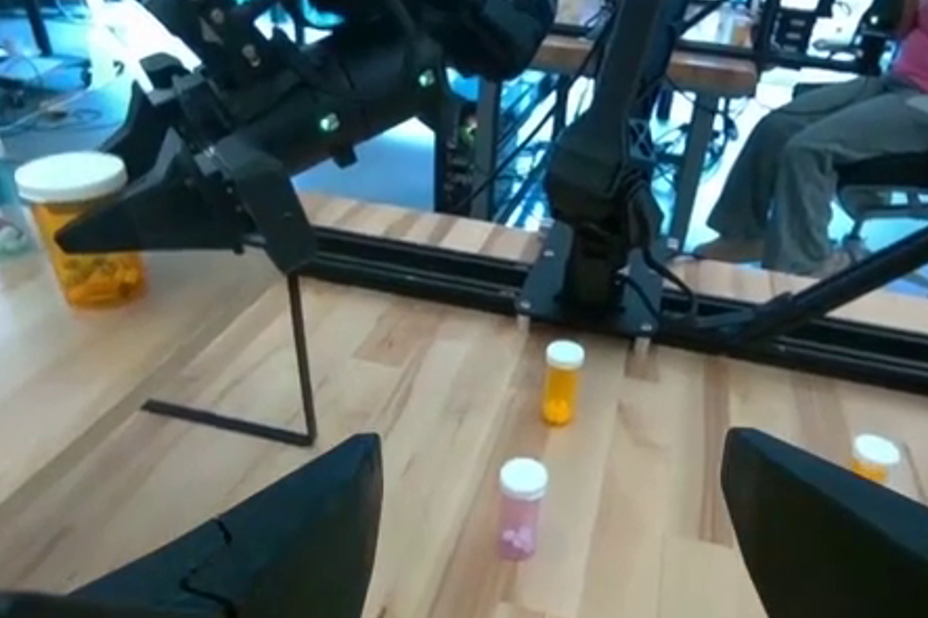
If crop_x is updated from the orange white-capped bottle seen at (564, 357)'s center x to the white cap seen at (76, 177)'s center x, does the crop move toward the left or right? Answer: left
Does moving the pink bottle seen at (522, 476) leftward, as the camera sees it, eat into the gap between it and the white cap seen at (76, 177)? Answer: yes
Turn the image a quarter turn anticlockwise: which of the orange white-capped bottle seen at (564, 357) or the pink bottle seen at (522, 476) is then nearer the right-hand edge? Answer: the pink bottle
